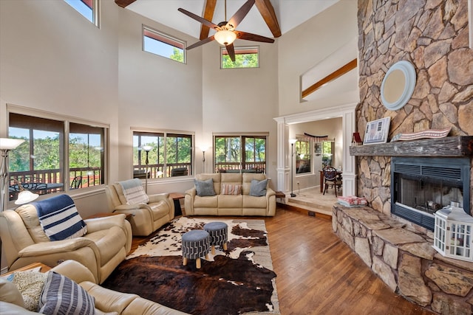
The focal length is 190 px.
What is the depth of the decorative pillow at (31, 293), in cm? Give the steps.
Endpoints: (30, 270), (30, 310)
Real size ≈ 24.7 cm
Apparent size = 310 − 270 = 40 px
Distance = focal length × real size ÷ apparent size = 190 × 24.7 ÷ 40 = 117.3 cm
